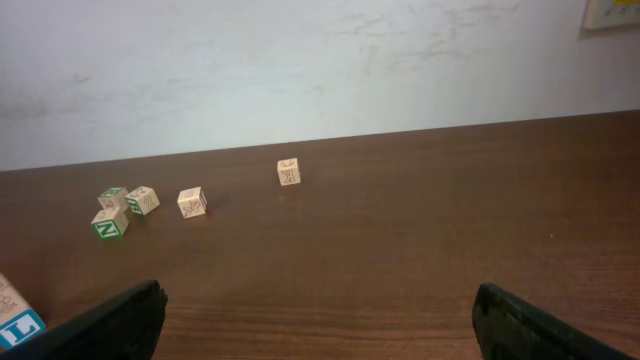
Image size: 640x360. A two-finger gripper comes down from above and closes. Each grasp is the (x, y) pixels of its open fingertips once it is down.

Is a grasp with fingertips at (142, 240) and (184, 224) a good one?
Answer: No

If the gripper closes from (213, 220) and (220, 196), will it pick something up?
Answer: No

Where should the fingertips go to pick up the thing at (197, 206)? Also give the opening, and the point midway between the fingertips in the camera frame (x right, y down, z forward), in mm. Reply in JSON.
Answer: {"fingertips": [[177, 211], [213, 203]], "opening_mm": 53, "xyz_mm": [-175, 42, 466]}

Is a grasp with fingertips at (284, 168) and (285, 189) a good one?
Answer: Yes

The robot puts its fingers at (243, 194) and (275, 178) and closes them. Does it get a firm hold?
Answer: No

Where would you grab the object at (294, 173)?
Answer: [[273, 184], [303, 169]]

